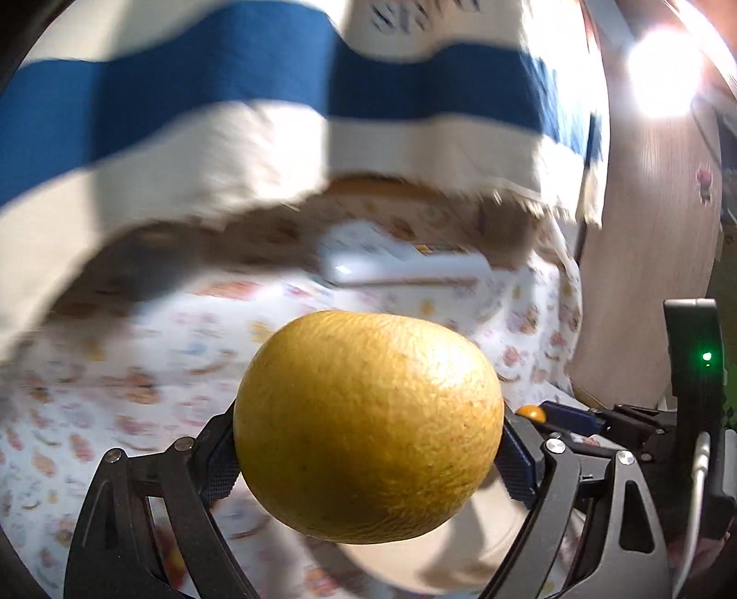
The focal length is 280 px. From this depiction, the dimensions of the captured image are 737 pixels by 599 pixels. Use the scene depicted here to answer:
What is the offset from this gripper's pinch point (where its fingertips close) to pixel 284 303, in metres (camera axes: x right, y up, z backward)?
(-0.055, 0.038, -0.053)

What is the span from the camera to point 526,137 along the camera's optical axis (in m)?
0.139

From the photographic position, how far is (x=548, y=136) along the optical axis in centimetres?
13.8

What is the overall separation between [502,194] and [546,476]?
16.3 centimetres

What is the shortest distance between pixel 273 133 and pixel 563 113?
198 mm

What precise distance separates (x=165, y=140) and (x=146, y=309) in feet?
0.369

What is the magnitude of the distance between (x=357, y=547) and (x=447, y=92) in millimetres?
315

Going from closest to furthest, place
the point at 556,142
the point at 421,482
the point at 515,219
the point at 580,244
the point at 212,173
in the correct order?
the point at 421,482 < the point at 212,173 < the point at 556,142 < the point at 515,219 < the point at 580,244

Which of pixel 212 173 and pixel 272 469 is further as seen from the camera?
pixel 212 173

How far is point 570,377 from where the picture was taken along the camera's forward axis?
13.27 inches

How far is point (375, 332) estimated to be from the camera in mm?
75

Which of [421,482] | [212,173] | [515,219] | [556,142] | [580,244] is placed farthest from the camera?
[580,244]

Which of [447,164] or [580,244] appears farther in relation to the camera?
[580,244]

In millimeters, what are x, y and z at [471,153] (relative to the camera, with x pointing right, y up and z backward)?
(68, 100, -155)

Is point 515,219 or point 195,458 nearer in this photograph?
point 195,458

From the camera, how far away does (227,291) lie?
0.173 m

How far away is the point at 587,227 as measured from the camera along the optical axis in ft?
0.958

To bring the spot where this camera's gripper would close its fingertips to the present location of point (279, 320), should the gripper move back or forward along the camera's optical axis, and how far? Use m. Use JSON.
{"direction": "forward", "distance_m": 0.054}

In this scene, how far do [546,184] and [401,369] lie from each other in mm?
180

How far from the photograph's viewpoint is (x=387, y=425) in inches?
2.48

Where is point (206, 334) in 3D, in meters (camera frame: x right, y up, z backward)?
(-0.106, -0.017, -0.164)

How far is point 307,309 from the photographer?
0.190m

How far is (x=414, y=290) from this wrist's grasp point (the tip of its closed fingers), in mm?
109

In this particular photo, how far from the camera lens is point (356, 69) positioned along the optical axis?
16.1 centimetres

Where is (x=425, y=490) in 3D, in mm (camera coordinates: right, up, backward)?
(15, -48, -62)

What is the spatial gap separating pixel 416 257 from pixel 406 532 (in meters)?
0.181

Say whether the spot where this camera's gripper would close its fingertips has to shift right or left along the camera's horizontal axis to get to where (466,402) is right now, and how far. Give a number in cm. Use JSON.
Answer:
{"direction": "right", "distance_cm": 2.6}
